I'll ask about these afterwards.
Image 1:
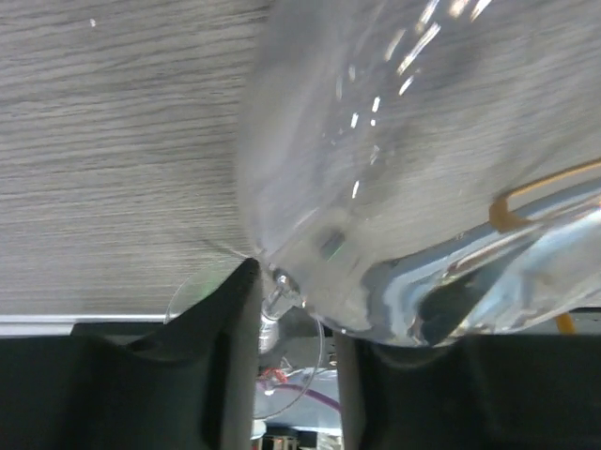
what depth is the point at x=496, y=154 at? The point at x=496, y=154 lies at roughly 11.8 centimetres from the camera.
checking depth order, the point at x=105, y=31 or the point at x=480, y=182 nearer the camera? Checking the point at x=105, y=31 against the point at x=480, y=182, the one with less depth is the point at x=105, y=31.
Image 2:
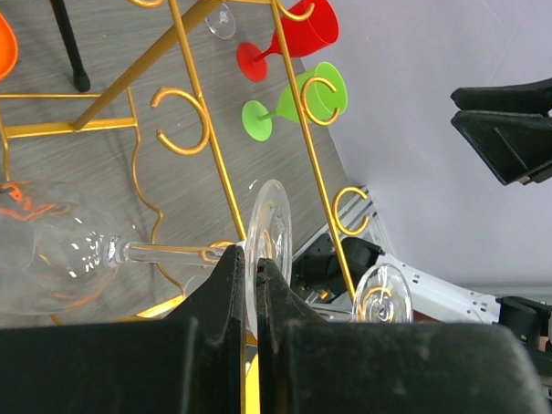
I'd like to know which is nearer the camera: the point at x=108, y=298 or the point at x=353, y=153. Of the point at x=108, y=298 and the point at x=353, y=153, the shallower in depth is the point at x=108, y=298.
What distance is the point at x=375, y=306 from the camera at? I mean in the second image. The photo places the point at x=375, y=306 at a depth of 27.6 centimetres.
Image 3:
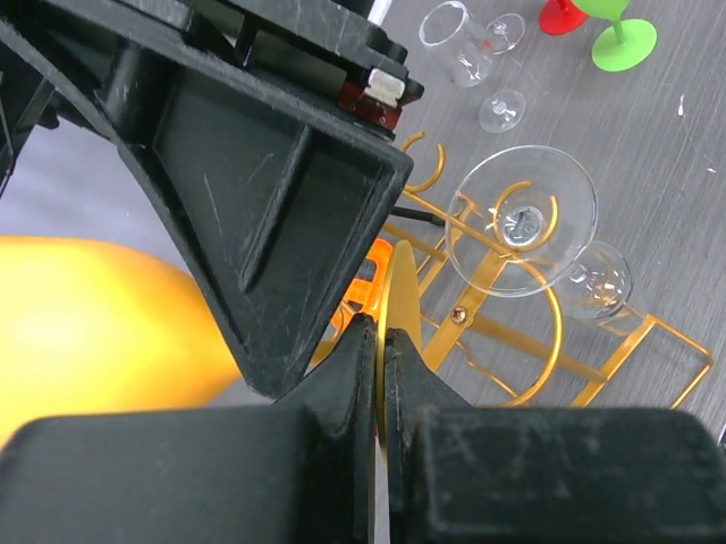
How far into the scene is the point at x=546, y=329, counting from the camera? The camera depth at the point at x=546, y=329 is 54.3 centimetres.
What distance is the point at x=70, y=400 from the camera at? The distance from the camera to the point at x=70, y=400 is 15.3 centimetres.
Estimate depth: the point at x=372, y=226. The distance from the camera to the point at x=372, y=226 is 11.9 centimetres.
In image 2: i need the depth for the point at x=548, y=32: The camera sees the point at x=548, y=32 at a depth of 64.0 centimetres.
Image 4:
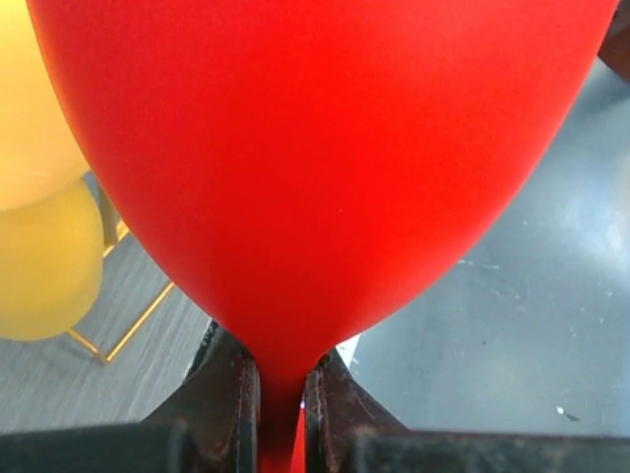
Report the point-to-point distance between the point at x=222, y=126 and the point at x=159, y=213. Going straight from the point at x=222, y=126 to the point at x=159, y=213 covers 1.6 centimetres.
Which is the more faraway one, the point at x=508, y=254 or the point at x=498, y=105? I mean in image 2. Comparing the point at x=508, y=254 with the point at x=498, y=105, the object at greater depth is the point at x=508, y=254.
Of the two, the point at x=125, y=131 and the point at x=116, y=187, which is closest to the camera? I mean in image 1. Weighing the point at x=125, y=131 against the point at x=116, y=187 for camera distance, the nearer is the point at x=125, y=131.
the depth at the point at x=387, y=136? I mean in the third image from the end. The point at x=387, y=136 is at a depth of 87.0 centimetres.
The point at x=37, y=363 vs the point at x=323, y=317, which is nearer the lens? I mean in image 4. Looking at the point at x=37, y=363 and the point at x=323, y=317, the camera sits closer to the point at x=323, y=317.
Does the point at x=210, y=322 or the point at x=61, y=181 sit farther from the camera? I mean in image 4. Between the point at x=210, y=322 and the point at x=61, y=181, the one lying at greater depth is the point at x=210, y=322.
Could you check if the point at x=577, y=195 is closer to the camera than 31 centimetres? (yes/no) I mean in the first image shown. Yes
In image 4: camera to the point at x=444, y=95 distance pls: Measured from the camera, the point at x=444, y=95 is 5.8 centimetres away.
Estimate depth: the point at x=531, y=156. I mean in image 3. Seen from the camera, the point at x=531, y=156 lies at a depth of 23.1 centimetres.
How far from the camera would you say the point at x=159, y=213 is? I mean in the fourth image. In camera coordinates, the point at x=159, y=213 has a depth of 7.0 centimetres.
